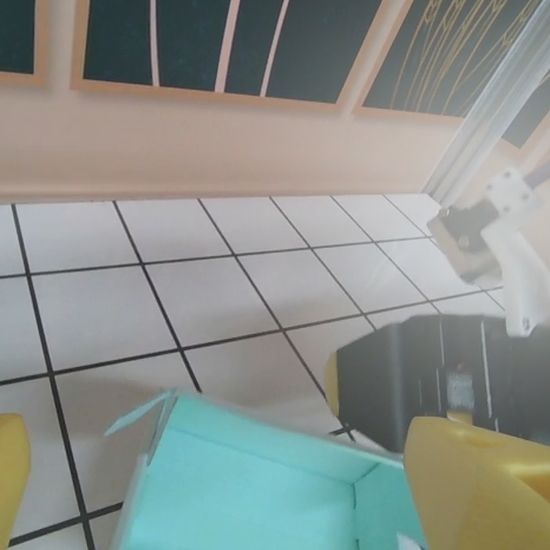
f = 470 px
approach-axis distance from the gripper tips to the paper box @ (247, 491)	13 cm.
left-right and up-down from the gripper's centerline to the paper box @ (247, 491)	Right 2 cm; down 19 cm.
